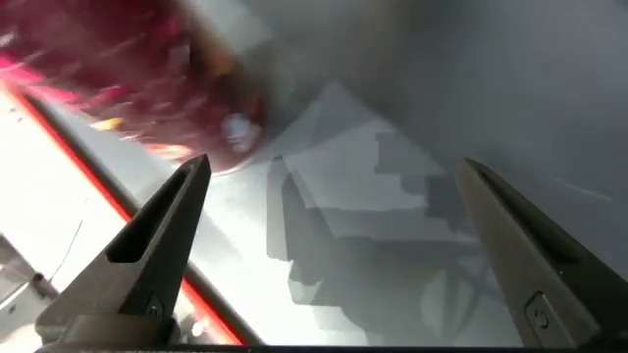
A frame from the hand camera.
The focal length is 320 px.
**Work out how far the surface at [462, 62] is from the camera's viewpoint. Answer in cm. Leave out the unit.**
21.7

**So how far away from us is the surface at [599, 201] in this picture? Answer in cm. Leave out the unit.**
19.1

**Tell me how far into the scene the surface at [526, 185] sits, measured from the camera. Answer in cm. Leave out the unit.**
19.7

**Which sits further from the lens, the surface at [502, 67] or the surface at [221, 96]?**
surface at [502, 67]

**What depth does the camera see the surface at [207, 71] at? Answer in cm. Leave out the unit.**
14.0

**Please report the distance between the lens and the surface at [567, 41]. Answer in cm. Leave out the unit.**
21.4

